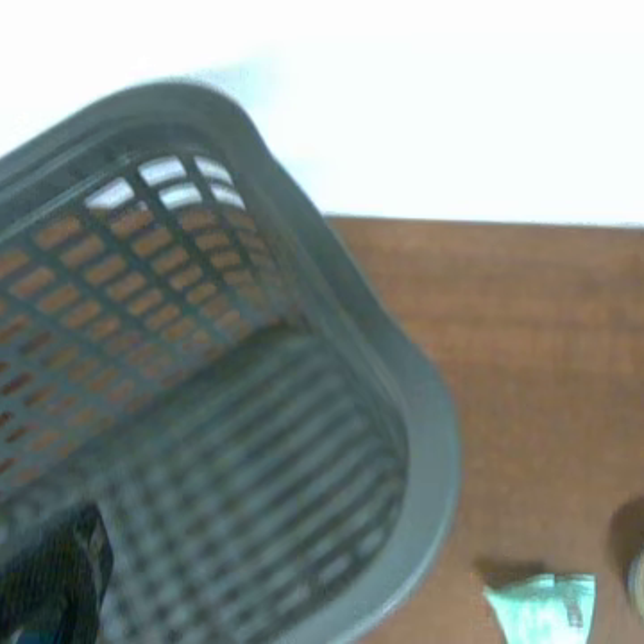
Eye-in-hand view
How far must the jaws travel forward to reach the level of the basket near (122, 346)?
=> 13.2 in
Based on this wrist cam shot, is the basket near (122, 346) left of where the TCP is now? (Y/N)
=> Y
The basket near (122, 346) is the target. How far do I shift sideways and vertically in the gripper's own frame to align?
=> 9.0 in left, then 5.5 in down
